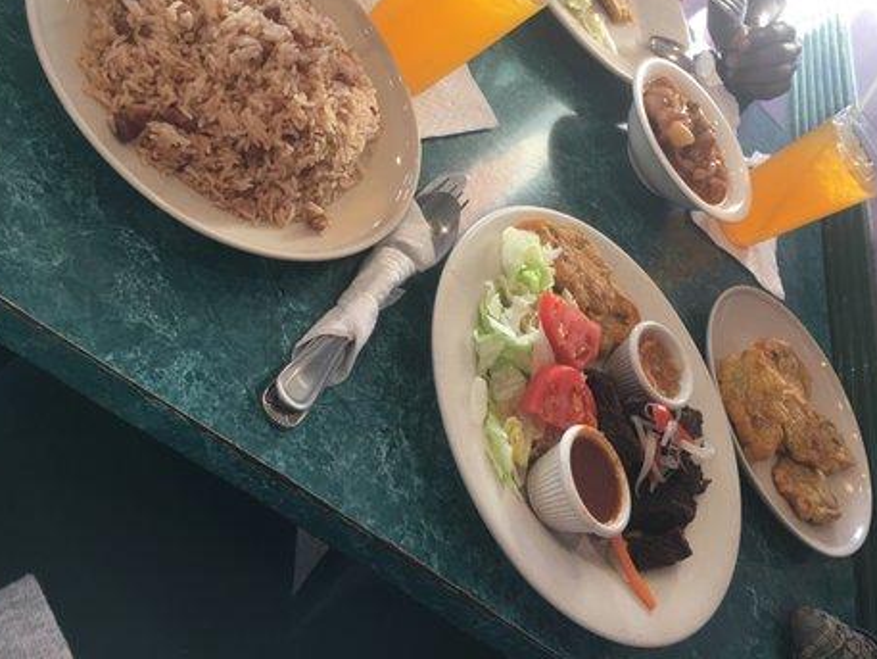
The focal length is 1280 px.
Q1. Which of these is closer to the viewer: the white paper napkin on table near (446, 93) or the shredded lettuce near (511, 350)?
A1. the shredded lettuce

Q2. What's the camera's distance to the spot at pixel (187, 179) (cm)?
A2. 72.0 centimetres

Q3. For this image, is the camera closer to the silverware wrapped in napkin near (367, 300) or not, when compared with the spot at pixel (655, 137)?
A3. yes

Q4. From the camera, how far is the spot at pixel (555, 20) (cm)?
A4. 106.9 centimetres

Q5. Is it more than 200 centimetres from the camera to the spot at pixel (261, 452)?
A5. no

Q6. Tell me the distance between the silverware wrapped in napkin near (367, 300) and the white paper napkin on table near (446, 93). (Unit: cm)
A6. 24.2 centimetres

